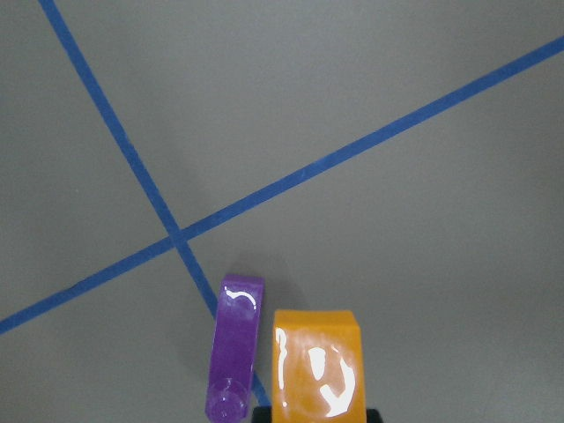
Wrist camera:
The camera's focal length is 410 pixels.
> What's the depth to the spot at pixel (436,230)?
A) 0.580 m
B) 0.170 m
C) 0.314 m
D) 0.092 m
C
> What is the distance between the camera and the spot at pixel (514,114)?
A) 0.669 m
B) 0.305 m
B
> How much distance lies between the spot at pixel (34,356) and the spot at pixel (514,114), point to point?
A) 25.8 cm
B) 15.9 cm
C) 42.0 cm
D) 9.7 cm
C
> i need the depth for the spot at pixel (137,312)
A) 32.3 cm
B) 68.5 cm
A
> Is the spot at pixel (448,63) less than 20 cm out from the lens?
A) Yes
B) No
B
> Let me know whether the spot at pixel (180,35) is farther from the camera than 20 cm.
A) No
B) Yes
B
